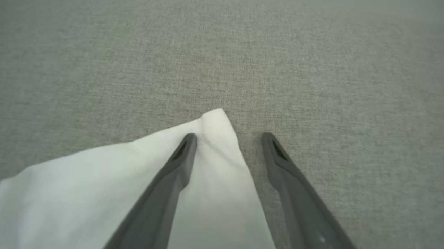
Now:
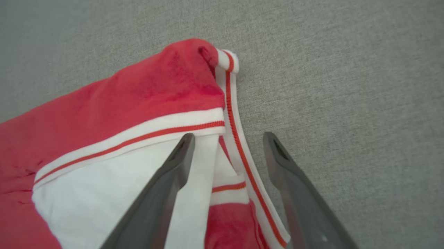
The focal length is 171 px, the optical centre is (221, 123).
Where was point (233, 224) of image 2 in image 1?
out of view
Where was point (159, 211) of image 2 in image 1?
on the gripper
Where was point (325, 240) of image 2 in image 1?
on the gripper
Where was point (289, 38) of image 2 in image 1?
out of view
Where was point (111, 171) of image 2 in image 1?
out of view
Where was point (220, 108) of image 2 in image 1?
moved
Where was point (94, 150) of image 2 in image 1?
out of view
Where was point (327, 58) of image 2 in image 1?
out of view
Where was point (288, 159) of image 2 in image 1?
on the gripper
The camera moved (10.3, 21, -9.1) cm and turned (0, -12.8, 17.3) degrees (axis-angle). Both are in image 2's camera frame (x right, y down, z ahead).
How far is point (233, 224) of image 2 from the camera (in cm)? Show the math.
In image 1: out of view, so can't triangulate
Depth ~ 11.1 cm
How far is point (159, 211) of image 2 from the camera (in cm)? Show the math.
In image 1: it moves with the camera, so can't triangulate
Depth ~ 6.3 cm
